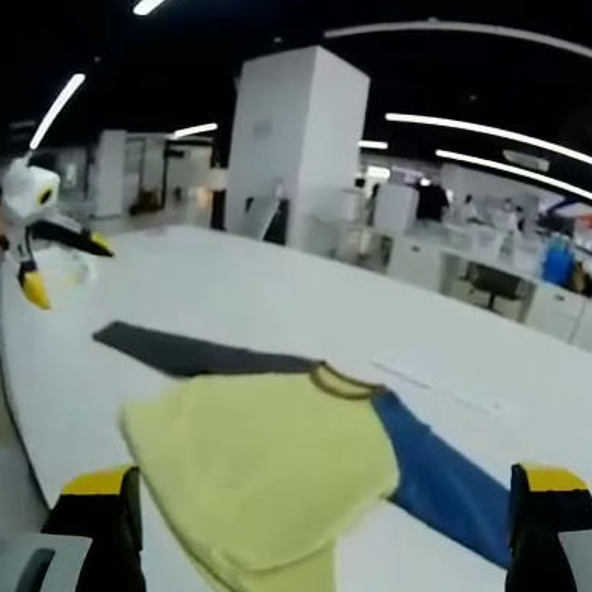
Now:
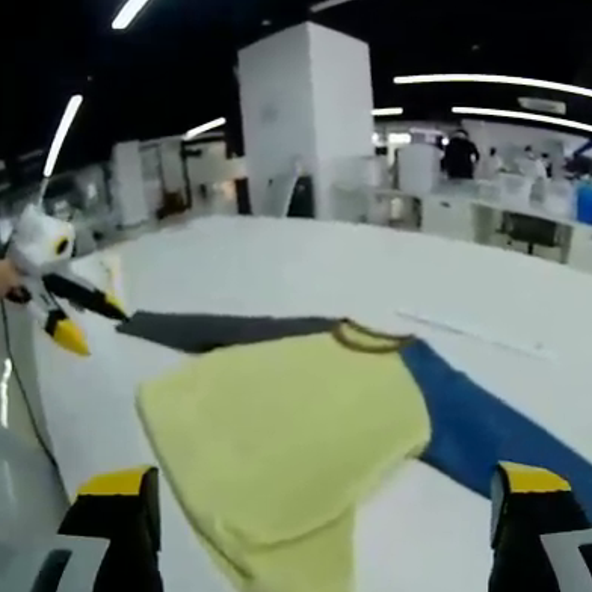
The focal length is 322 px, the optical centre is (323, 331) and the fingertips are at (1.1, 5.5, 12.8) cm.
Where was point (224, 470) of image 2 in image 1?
[214, 500]
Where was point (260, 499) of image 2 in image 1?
[250, 529]
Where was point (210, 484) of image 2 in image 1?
[201, 511]
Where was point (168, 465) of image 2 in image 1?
[156, 490]
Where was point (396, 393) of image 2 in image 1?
[368, 440]
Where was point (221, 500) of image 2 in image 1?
[213, 528]
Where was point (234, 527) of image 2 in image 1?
[229, 555]
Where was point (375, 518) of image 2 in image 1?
[353, 551]
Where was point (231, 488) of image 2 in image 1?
[222, 517]
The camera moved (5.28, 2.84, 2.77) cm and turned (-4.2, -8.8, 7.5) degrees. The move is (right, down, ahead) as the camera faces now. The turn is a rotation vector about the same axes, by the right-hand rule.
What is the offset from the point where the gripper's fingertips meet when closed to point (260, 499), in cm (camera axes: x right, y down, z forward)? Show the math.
Same point in image 1: (250, 529)
Lens distortion: significant, but it mostly cancels in the depth
Corrected for the turn = (250, 529) rotated by (4.2, 8.8, -7.5) degrees = (326, 499)
Shift in x = 326 - 260 = 66 px
Pixels from centre = 326 - 323 = 3 px
Depth = (focal length * move right - pixels from centre * move ahead) / shift = (322 * 5.28 - 3 * 2.77) / 66 = (1700.16 - 8.31) / 66 = 1691.85 / 66 = 25.6 cm
Right of the camera ~ -5.7 cm
Down from the camera ~ 15.0 cm
From the fingertips = (right, down, depth) - fingertips = (-5.7, 15.0, 25.6) - (1.1, 5.5, 12.8) = (-6.8, 9.5, 12.8) cm
Between the fingers? no
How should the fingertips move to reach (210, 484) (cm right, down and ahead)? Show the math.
Same point in image 1: (201, 511)
Lens distortion: significant, but it mostly cancels in the depth
Corrected for the turn = (201, 511) rotated by (4.2, 8.8, -7.5) degrees = (279, 485)
Shift in x = 279 - 210 = 69 px
Pixels from centre = 279 - 323 = -44 px
Depth = (focal length * move right - pixels from centre * move ahead) / shift = (322 * 5.28 - (-44) * 2.77) / 69 = (1700.16 - (-121.88)) / 69 = 1822.04 / 69 = 26.4 cm
Right of the camera ~ -10.6 cm
Down from the camera ~ 14.3 cm
From the fingertips = (right, down, depth) - fingertips = (-10.6, 14.3, 26.4) - (1.1, 5.5, 12.8) = (-11.7, 8.8, 13.6) cm
Between the fingers? no
